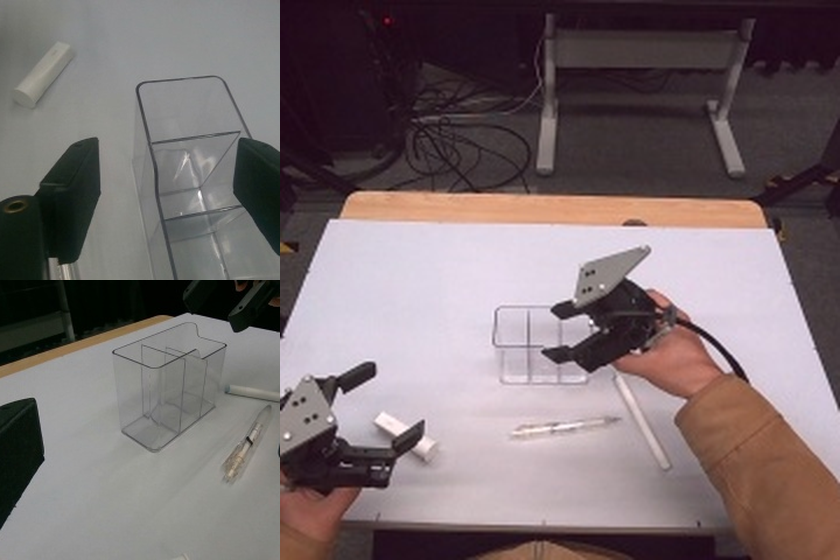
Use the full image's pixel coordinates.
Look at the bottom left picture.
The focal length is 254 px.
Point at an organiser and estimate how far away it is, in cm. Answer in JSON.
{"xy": [169, 385], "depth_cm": 24.2}
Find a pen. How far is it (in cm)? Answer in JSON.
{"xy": [248, 447], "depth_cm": 27.4}
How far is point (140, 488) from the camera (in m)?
0.244
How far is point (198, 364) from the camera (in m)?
0.264
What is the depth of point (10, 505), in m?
0.070
